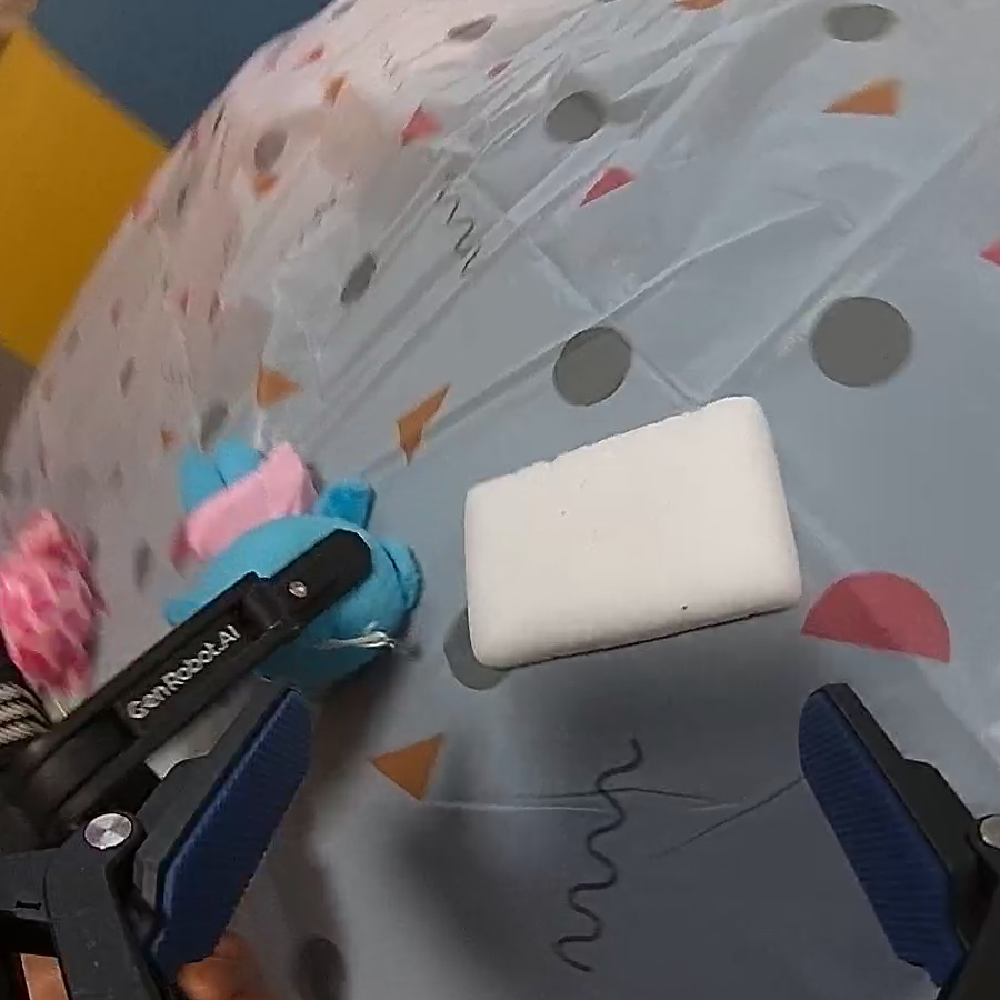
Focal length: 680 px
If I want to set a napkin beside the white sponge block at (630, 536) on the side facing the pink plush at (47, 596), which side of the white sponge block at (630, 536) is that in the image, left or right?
Left
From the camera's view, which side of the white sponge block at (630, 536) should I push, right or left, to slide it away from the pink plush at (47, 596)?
Left
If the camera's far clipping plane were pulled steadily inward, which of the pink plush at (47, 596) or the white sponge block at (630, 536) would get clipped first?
The pink plush
